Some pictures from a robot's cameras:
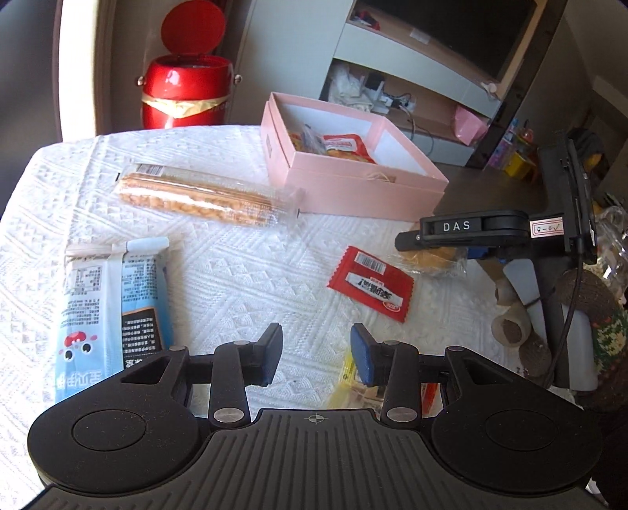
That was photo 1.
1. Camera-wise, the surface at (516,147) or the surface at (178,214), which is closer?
the surface at (178,214)
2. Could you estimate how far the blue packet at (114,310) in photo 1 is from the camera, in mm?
155 millimeters
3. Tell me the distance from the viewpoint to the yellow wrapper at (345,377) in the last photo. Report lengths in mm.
190 millimeters
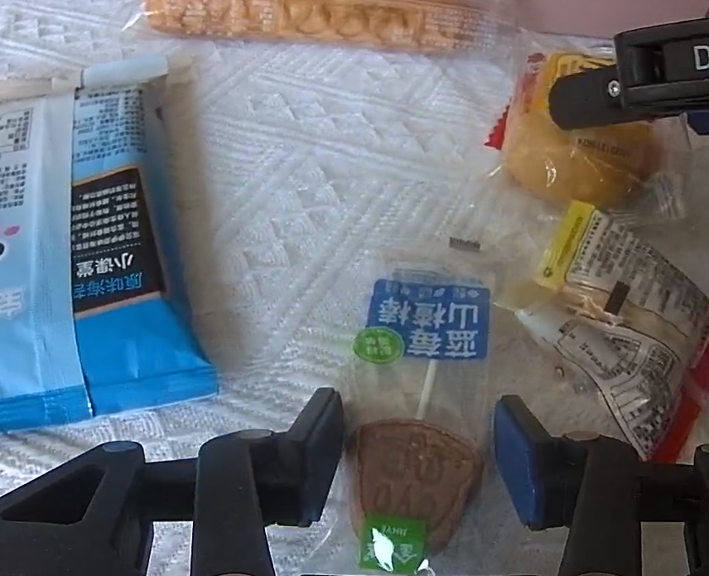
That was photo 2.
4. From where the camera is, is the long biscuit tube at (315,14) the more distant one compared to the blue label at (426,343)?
yes
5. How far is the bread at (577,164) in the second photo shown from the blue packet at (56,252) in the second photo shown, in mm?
166 millimeters
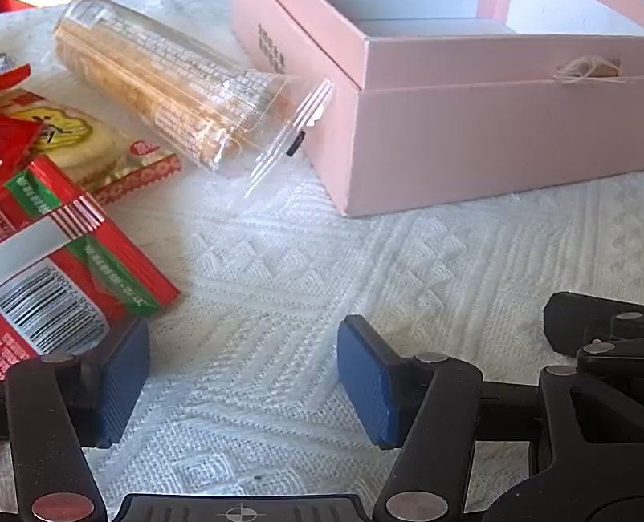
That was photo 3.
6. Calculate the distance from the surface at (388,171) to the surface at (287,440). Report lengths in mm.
101 millimeters
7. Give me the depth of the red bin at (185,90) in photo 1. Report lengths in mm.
574 millimeters
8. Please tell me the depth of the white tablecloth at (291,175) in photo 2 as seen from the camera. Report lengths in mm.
219 millimeters
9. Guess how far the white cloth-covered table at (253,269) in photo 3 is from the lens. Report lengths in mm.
194 millimeters
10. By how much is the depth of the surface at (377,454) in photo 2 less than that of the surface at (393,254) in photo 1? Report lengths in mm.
167 millimeters
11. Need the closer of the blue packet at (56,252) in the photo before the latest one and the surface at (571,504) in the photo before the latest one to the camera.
the surface at (571,504) in the photo before the latest one
